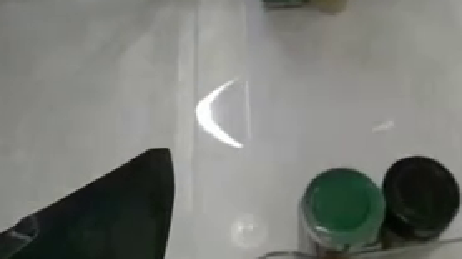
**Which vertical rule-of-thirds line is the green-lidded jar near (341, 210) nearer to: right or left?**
Right

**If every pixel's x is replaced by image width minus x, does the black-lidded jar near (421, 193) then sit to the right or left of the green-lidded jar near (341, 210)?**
Left

